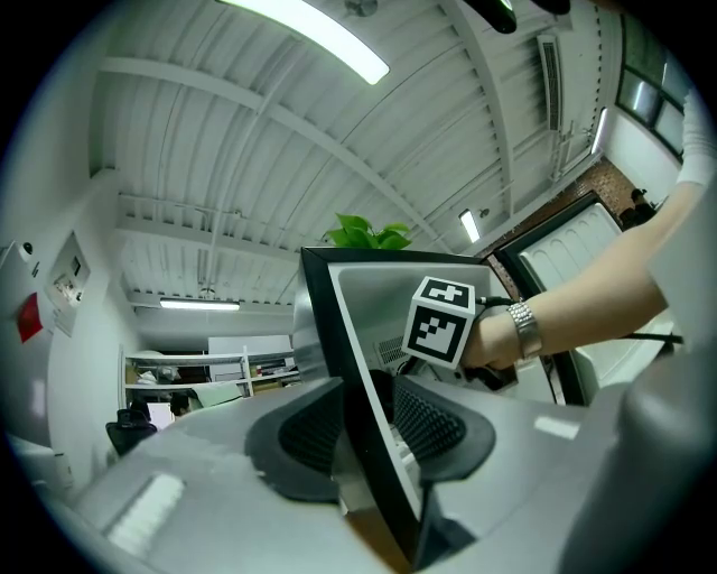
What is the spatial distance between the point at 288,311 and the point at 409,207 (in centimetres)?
323.0

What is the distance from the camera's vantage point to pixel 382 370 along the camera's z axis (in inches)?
13.19

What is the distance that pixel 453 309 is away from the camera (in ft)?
0.493

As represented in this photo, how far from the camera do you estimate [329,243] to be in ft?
8.356

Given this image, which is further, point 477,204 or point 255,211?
point 477,204

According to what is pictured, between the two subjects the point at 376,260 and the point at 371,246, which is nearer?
the point at 376,260

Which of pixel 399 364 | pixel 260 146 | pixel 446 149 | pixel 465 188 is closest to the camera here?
pixel 399 364

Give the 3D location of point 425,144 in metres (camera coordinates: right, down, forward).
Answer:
(0.685, -1.681, 1.509)

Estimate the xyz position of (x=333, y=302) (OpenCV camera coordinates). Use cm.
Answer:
(-2.6, 0.9, 13.8)

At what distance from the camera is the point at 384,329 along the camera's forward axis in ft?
1.287

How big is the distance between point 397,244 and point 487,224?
14.177 ft

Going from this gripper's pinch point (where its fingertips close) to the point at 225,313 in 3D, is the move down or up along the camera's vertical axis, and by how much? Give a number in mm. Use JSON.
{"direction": "down", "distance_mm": 393}

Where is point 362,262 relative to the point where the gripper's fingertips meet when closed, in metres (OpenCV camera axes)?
(-0.010, -0.083, 0.066)

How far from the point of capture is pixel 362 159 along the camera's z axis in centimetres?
153.7

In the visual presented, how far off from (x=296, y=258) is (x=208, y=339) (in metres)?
3.001

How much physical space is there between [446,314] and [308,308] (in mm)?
128

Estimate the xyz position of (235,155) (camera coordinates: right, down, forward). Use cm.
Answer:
(-100.7, -106.6, 91.7)

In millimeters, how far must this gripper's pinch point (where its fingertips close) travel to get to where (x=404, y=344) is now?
82

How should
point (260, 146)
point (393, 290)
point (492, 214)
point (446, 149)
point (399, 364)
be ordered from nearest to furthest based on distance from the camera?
point (393, 290), point (399, 364), point (260, 146), point (446, 149), point (492, 214)

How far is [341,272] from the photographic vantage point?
162 millimetres

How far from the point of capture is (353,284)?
0.611 feet

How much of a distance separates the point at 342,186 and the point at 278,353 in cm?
321.1

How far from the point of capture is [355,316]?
274mm

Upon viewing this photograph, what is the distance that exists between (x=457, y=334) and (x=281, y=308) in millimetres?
3969

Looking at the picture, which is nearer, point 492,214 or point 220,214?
point 220,214

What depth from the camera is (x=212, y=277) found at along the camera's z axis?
2160 millimetres

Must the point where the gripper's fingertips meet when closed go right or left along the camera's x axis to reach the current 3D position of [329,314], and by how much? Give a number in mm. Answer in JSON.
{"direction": "left", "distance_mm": 35}
